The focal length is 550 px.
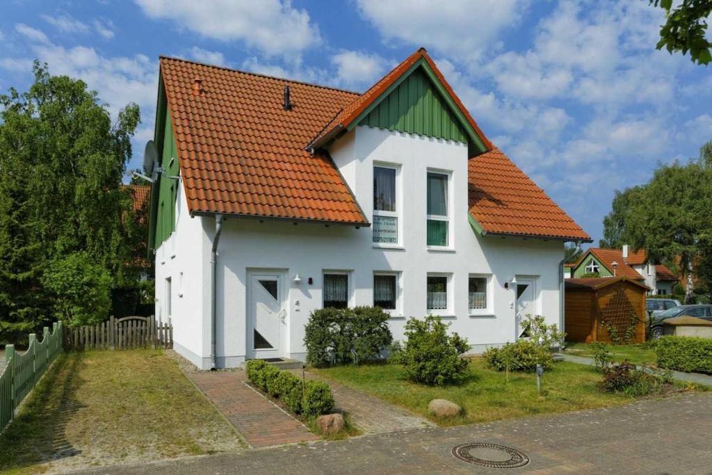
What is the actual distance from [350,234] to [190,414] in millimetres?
6586

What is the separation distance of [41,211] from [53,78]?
6.56 metres

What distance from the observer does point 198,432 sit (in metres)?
7.41

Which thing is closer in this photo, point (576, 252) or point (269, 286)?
point (269, 286)

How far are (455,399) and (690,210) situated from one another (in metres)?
39.9

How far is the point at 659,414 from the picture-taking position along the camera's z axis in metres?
9.12

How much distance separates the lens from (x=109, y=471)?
588cm

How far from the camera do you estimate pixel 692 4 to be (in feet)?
13.9

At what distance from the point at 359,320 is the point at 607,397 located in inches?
212

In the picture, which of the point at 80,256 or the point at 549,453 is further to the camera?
the point at 80,256

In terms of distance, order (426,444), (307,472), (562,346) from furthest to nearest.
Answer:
(562,346), (426,444), (307,472)

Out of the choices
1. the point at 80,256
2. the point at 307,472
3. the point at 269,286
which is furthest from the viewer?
the point at 80,256

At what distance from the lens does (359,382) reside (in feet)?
35.8

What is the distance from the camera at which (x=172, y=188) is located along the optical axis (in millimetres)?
16906

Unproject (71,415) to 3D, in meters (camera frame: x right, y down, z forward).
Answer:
(-4.27, 2.67, 8.22)

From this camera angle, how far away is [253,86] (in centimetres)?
1684

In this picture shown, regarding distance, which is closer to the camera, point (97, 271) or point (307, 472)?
point (307, 472)

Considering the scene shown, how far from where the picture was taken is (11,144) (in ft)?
79.7

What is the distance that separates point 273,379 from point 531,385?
5199 millimetres

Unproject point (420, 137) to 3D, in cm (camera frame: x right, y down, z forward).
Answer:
(175, -273, 1491)

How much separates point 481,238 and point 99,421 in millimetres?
11027

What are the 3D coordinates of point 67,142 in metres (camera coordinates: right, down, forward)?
(-12.92, -4.23, 24.45)

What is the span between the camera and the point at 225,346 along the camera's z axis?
1236 centimetres
